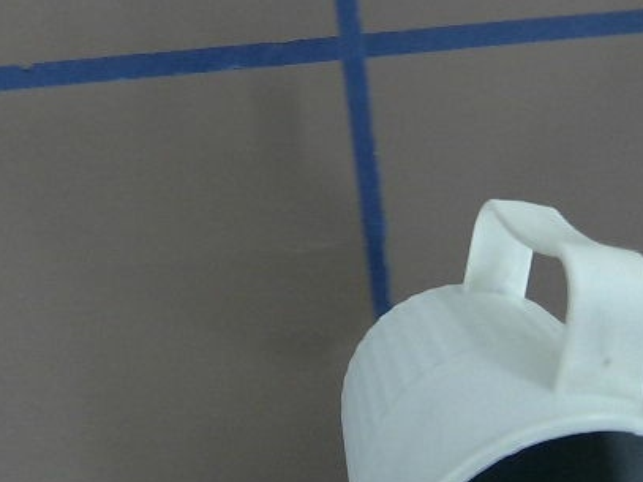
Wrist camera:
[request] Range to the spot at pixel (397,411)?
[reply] about 0.175 metres
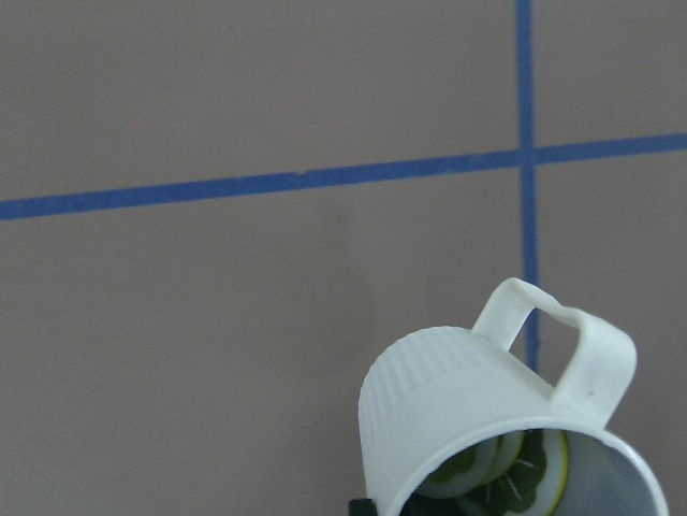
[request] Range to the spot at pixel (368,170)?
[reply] about 0.281 metres
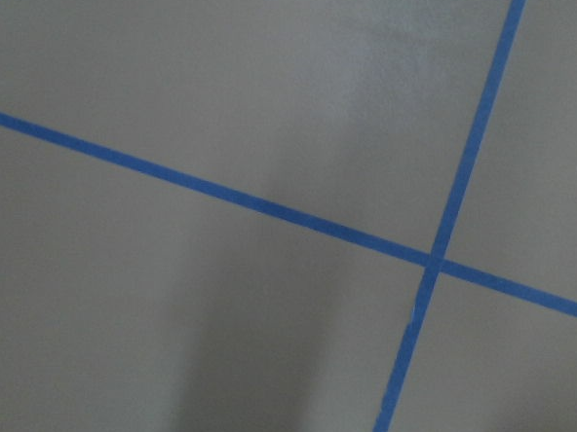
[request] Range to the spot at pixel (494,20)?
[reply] about 0.333 metres
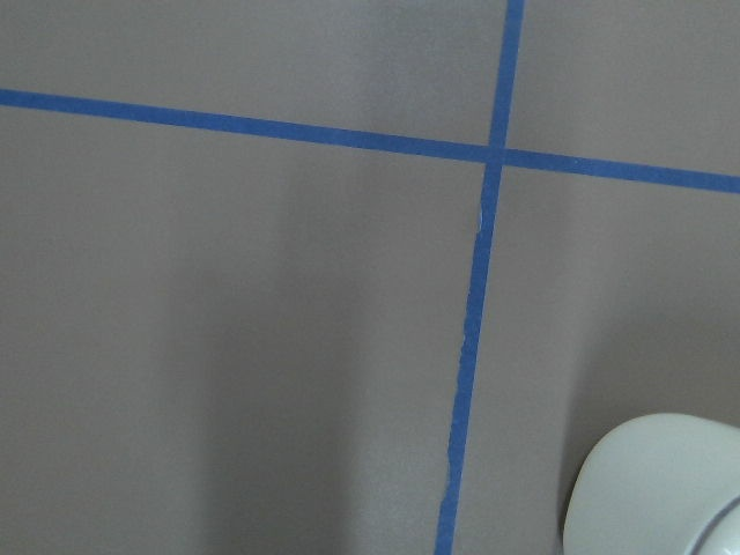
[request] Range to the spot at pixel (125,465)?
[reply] about 0.326 metres
